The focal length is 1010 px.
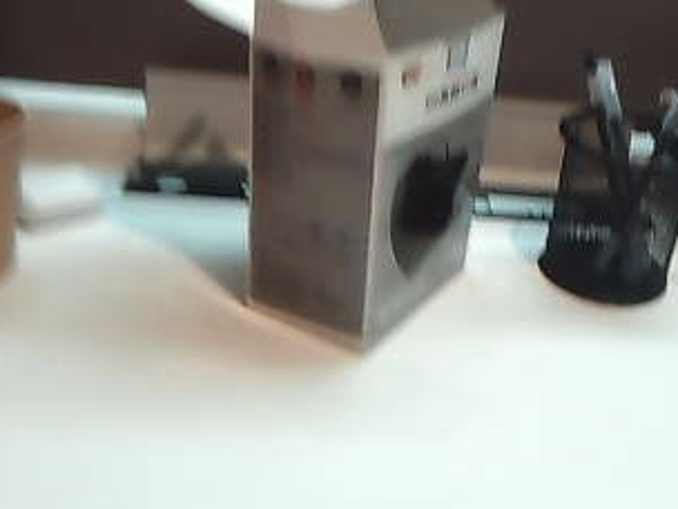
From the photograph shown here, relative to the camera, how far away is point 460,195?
591 millimetres

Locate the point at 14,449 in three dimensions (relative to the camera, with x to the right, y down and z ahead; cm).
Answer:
(-14.3, 8.6, 47.4)

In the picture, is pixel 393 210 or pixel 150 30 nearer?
pixel 393 210

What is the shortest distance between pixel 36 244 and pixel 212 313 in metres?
0.128

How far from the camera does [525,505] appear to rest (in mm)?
459

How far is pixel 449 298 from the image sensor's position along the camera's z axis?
1.999 feet

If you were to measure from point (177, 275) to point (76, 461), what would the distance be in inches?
6.36

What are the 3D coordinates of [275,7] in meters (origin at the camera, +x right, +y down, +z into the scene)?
(-0.031, -0.118, 0.483)

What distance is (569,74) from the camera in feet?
2.536

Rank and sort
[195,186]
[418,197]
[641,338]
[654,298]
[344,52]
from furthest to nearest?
[195,186], [654,298], [641,338], [418,197], [344,52]

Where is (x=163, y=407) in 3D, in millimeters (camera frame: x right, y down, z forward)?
(-83, 73, 506)

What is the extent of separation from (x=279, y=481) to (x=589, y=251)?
25.6cm

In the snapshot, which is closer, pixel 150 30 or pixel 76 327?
pixel 76 327

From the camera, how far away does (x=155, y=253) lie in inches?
24.88

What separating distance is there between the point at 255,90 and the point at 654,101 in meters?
0.402

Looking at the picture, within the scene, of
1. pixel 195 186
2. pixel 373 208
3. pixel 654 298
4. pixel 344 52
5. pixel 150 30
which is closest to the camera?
pixel 344 52

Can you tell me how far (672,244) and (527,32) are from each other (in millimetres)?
224

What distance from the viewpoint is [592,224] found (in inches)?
24.14

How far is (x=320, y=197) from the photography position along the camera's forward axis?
0.521m

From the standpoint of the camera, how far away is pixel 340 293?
543mm

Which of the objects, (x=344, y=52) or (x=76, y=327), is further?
(x=76, y=327)

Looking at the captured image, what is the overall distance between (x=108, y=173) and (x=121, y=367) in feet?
0.757

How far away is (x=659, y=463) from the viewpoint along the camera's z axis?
0.490 metres
